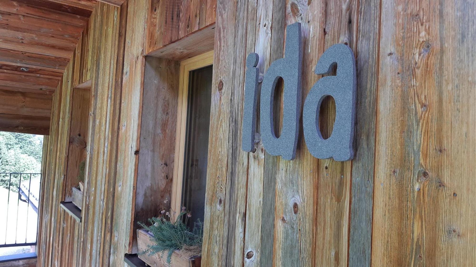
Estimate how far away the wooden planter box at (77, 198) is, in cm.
344.7
